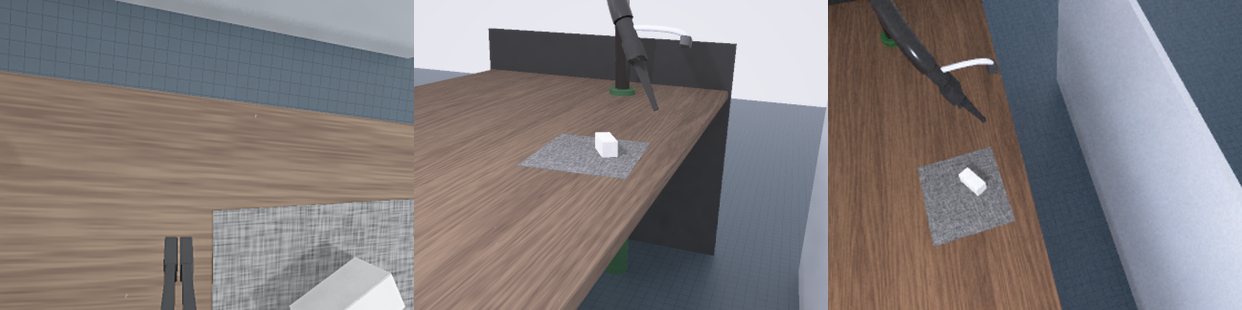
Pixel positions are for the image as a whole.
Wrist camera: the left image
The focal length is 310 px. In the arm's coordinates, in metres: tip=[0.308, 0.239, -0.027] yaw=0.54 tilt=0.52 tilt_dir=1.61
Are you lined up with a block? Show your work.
Block: at (347, 308)
Spot straight below the gripper: (152, 213)
Gap right in the picture ≈ 0.139 m
Gap up in the picture ≈ -0.073 m
Picture right, in the arm's axes = (cos(yaw), sin(yaw)) = (cos(0.54), sin(0.54)) = (0.858, 0.514)
Picture up, in the arm's axes = (-sin(yaw), cos(yaw)) = (-0.514, 0.858)
Move = gap right · picture right + gap up · picture up = 0.139 · (0.858, 0.514) + (-0.073) · (-0.514, 0.858) = (0.157, 0.009) m
New position = tip + move = (0.308, 0.239) + (0.157, 0.009) = (0.465, 0.248) m
Length of the move = √(0.157² + 0.009²) = 0.157 m
Lined up (within 0.02 m)? 0.157 ≥ 0.02, so no
